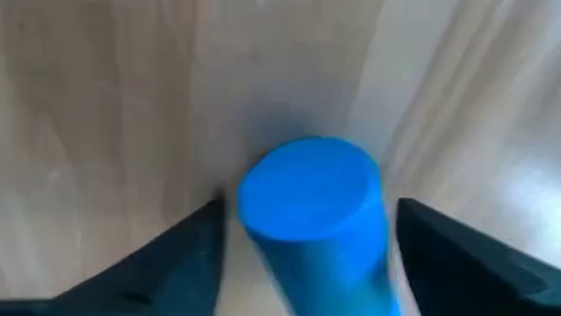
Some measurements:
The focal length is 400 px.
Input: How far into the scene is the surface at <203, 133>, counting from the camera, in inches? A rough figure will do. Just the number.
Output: 4
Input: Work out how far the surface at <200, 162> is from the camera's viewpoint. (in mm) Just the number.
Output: 102
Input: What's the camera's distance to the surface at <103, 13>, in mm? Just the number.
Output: 77
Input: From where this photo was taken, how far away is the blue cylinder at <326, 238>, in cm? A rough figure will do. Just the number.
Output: 8
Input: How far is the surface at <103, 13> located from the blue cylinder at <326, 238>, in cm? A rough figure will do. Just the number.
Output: 6
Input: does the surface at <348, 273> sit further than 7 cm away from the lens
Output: Yes.
